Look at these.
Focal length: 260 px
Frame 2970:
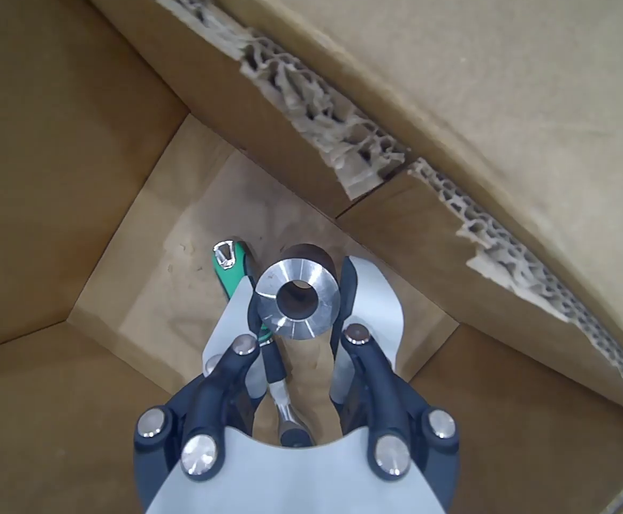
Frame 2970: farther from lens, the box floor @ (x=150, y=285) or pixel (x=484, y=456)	The box floor @ (x=150, y=285).
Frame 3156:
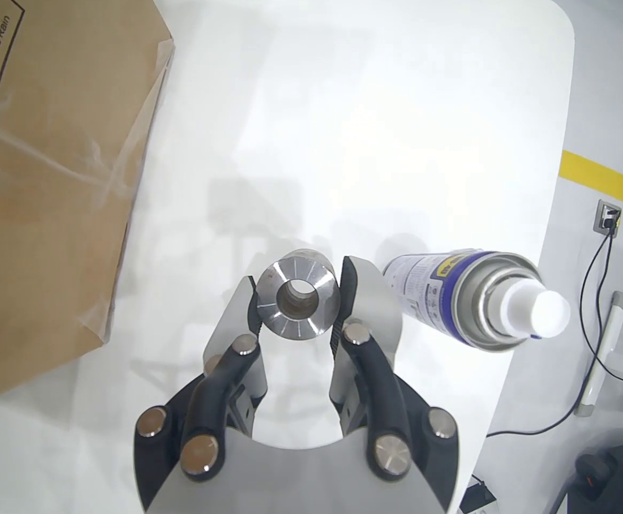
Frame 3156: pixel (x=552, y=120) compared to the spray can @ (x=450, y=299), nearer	The spray can @ (x=450, y=299).
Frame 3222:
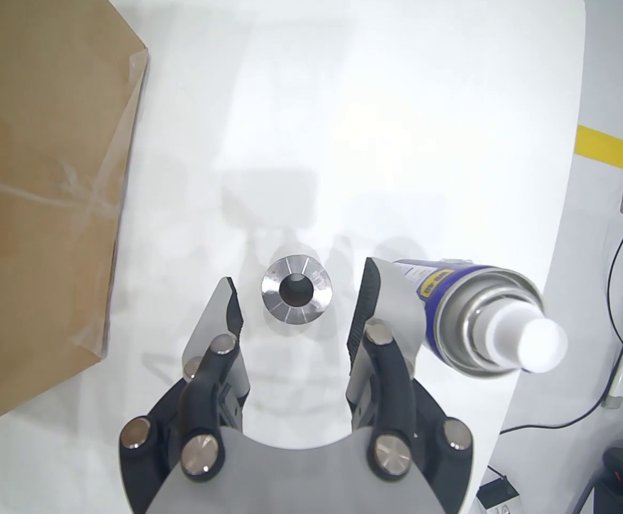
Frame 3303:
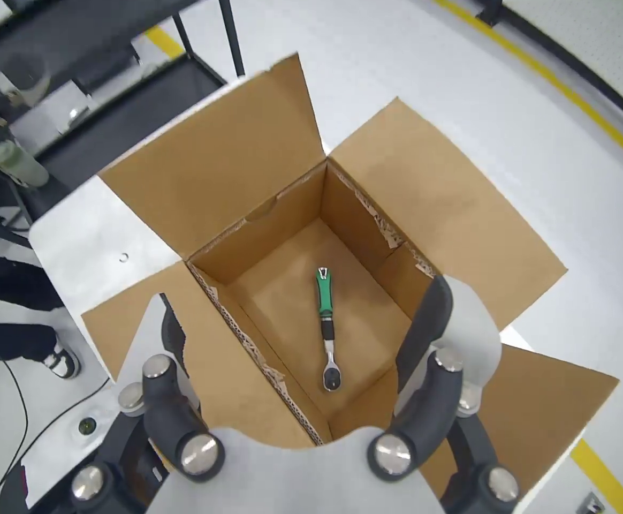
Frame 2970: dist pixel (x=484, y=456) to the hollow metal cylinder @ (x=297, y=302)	13.9 cm.
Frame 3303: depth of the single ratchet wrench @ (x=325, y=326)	41.8 cm.
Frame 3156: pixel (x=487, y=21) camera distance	20.0 cm.
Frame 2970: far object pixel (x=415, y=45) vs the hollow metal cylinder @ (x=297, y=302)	The hollow metal cylinder @ (x=297, y=302).
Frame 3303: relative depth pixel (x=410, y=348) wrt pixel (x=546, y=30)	-137.4 cm.
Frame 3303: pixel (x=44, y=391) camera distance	87.8 cm.
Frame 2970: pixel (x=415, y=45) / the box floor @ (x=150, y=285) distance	24.4 cm.
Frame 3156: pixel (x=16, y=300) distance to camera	11.5 cm.
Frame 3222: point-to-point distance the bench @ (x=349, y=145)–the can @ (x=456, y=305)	13.3 cm.
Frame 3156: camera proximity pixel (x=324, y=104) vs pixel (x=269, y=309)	Pixel (x=269, y=309).
